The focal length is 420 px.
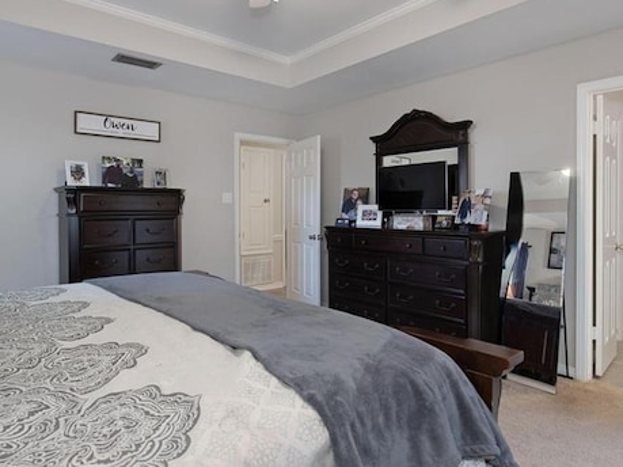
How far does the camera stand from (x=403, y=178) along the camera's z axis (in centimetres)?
396

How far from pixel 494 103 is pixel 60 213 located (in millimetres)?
3730

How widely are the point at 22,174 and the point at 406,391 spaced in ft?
11.7

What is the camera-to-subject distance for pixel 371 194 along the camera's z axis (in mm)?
4346

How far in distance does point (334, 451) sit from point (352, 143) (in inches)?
156

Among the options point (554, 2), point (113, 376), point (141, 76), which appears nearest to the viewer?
point (113, 376)

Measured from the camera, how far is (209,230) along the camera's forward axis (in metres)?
4.47

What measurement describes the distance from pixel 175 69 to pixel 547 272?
3317 mm

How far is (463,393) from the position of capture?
1.22 metres

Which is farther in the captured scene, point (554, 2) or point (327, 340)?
point (554, 2)

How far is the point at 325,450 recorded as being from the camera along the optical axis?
91 centimetres

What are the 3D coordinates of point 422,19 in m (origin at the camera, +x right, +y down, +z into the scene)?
(0.78, -1.50, 2.88)

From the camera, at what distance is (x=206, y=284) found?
214 centimetres

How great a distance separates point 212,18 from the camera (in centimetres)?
307

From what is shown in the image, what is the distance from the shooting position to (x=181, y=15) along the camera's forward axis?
3033mm

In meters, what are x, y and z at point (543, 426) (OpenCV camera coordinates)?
(1.30, 1.08, 2.42)

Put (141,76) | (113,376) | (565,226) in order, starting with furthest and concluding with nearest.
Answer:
(141,76)
(565,226)
(113,376)

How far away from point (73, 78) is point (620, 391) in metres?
4.83

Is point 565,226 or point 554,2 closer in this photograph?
point 554,2

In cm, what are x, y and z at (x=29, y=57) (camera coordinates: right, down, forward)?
(-219, -137, 314)

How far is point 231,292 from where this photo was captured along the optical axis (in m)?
1.94

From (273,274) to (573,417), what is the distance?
14.6ft

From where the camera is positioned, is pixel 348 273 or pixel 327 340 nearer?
pixel 327 340
